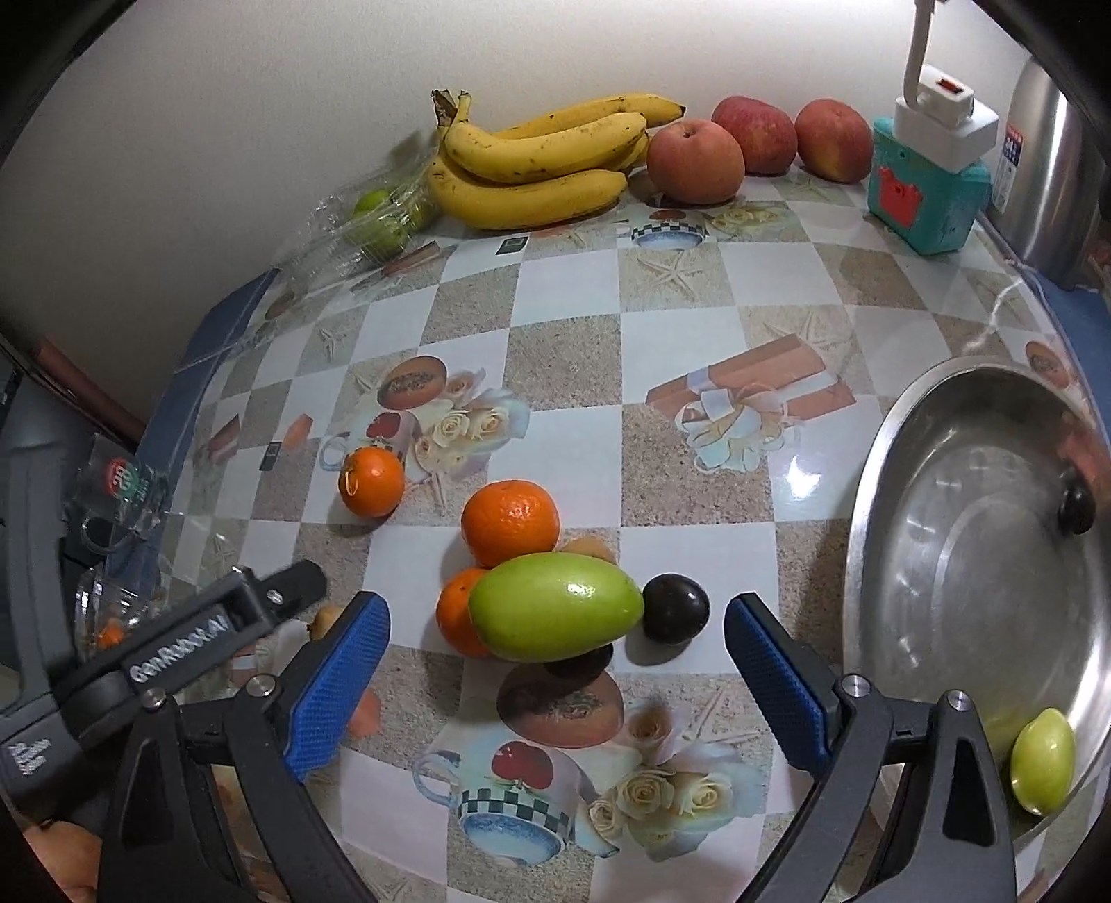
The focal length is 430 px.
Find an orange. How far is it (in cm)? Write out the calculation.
Location: (511, 519)
Edge pixels: (462, 533), (555, 507)
Size in the image = √((555 − 462)² + (533 − 507)²) = 97 px
Real size ≈ 3.8 cm
Depth = focal length × real size ÷ size in the image = 430 × 3.8 ÷ 97 = 16.8 cm
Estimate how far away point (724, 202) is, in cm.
25.0
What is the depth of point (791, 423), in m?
0.174
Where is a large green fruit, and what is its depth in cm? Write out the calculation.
Location: (546, 606)
Edge pixels: (472, 621), (638, 588)
Size in the image = √((638 − 472)² + (621 − 588)²) = 169 px
Real size ≈ 5.2 cm
Depth = focal length × real size ÷ size in the image = 430 × 5.2 ÷ 169 = 13.2 cm
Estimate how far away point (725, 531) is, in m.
0.166
